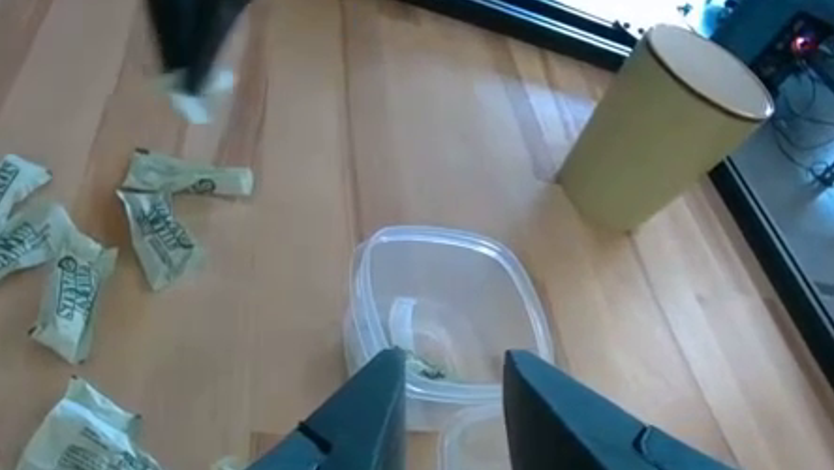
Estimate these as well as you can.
Prompt: how long is the thing, the beige cup
Use centimetres. Digits only.
Response: 14.0

Prompt: Is the beige cup's width bigger than 20 centimeters? Return a boolean.
Response: false

Prompt: What would you say the width of the packet at (169,252) is? Use centimetres. Digits only.
Response: 2.2

Prompt: depth check: the packet at (169,252) vs the beige cup, which is farther
Response: beige cup

